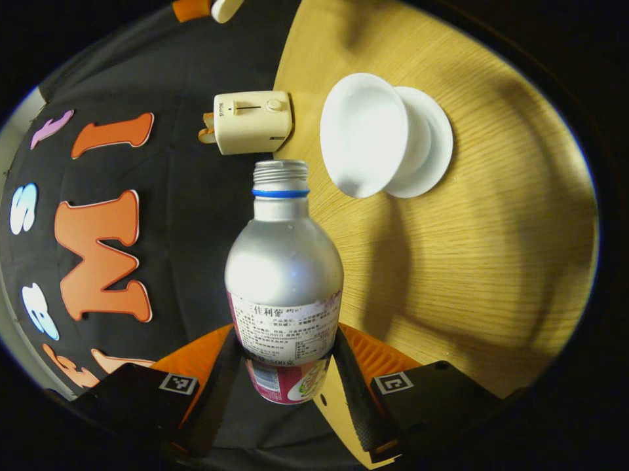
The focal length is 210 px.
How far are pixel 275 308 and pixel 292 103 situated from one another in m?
0.41

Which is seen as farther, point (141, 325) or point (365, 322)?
point (141, 325)

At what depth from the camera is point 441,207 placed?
5.20 inches

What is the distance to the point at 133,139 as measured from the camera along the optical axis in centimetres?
33.1

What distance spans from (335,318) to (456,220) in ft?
0.35

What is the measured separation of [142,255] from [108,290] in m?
0.14

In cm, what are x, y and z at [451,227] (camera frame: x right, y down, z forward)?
(9.8, -0.7, 12.5)

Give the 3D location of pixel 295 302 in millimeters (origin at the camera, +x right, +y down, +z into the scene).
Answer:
(-7, 31, 81)

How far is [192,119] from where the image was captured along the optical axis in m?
0.38

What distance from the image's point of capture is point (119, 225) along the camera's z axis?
33.0cm

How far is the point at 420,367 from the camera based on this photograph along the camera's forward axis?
66 mm

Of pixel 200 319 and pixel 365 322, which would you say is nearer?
pixel 365 322

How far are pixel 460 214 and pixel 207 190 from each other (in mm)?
508

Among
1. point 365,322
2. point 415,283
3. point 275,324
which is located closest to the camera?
point 275,324

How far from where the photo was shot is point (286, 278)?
0.08 meters

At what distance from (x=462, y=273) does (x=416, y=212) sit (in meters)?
0.07

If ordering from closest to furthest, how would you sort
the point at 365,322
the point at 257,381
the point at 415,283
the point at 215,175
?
the point at 257,381
the point at 415,283
the point at 365,322
the point at 215,175

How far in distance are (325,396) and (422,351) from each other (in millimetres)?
453

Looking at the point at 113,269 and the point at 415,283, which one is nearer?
the point at 415,283

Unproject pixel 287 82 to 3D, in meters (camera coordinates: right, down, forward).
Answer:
(-0.040, -0.377, 0.336)

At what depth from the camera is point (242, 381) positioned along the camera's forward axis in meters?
0.38

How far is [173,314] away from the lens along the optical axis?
0.35m

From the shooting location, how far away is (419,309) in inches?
5.95
